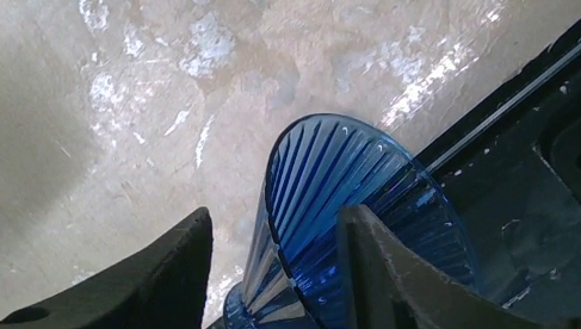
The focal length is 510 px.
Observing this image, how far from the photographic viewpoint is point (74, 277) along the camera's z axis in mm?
229

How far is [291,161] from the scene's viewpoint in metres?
0.198

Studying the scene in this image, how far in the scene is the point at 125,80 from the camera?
197 millimetres

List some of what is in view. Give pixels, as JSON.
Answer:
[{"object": "blue ribbed dripper", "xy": [358, 196]}]

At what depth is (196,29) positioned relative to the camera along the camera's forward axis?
0.190m

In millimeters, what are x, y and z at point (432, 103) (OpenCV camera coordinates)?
(55, -24, 196)

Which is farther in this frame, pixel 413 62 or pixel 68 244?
pixel 68 244

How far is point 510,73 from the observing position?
190 millimetres

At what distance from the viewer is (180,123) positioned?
203mm

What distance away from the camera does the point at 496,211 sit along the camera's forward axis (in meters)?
0.206

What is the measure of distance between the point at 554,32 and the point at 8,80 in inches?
8.21

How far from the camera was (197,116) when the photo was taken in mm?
201

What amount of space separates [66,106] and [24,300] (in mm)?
94

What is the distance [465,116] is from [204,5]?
108 millimetres

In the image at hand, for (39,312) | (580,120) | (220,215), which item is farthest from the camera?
(220,215)

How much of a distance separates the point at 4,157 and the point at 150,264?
14.4cm

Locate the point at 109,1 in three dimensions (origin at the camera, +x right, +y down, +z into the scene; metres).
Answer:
(-0.067, -0.060, 0.187)
